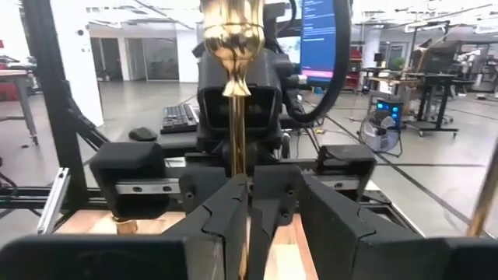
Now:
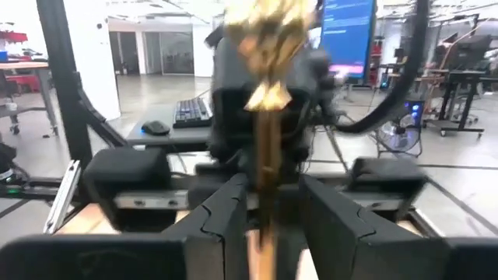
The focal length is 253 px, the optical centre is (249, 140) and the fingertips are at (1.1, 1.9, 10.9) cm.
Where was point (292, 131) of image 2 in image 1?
[267, 125]
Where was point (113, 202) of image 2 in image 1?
[115, 188]
